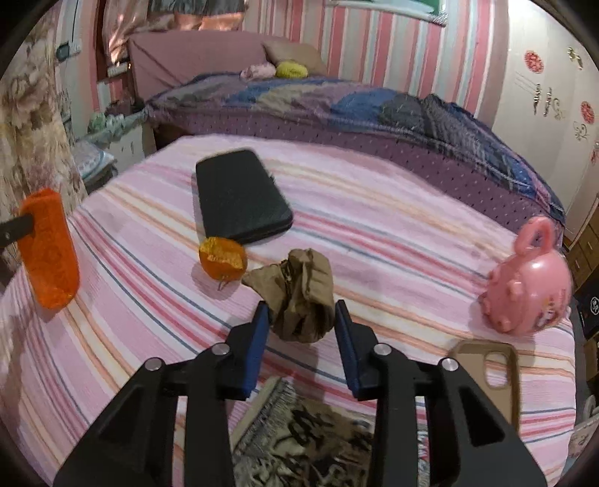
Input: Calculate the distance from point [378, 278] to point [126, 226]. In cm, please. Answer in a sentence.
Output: The distance of point [378, 278] from point [126, 226] is about 25.8 cm.
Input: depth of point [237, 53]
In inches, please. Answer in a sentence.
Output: In this image, the depth of point [237, 53] is roughly 56.0 in.
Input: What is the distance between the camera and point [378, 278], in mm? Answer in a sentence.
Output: From the viewpoint of this photo, point [378, 278] is 174 mm away.
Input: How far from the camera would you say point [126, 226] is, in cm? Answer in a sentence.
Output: Looking through the camera, point [126, 226] is about 19.9 cm away.
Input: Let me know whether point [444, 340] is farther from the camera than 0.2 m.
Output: No
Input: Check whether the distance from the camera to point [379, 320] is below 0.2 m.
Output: Yes
